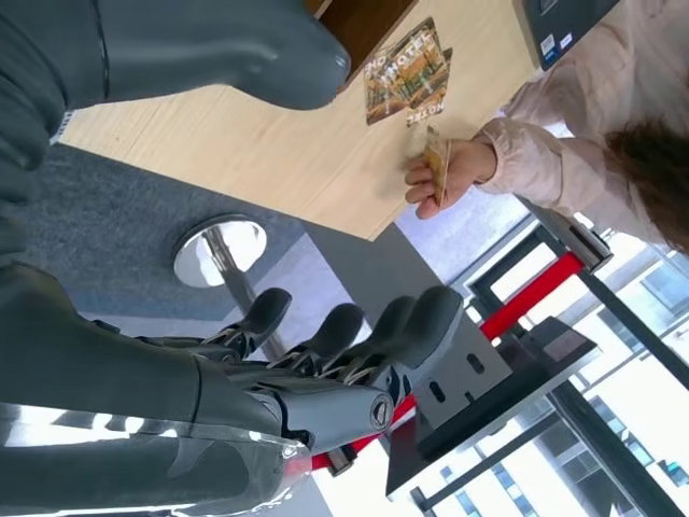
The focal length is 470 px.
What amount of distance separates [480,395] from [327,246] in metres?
0.554

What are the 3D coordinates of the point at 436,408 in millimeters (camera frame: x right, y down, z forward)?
(196, 321, 983)

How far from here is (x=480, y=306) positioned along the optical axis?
373.1cm

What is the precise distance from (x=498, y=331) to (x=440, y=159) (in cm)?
67.8

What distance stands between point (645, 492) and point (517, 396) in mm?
2865

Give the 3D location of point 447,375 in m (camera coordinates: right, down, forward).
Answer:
(0.223, 0.254, 1.004)

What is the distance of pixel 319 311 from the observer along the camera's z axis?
2.584m

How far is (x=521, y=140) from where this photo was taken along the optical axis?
644mm

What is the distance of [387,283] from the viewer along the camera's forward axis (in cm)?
114.7

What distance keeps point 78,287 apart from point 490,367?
1.299 m

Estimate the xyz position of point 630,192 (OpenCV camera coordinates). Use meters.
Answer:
(0.443, -0.103, 0.716)

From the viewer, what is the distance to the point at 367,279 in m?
1.175

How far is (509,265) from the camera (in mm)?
3753

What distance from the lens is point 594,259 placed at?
104.9 cm

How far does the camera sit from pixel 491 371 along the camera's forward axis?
0.970 meters

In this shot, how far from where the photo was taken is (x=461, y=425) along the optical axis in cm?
94.1
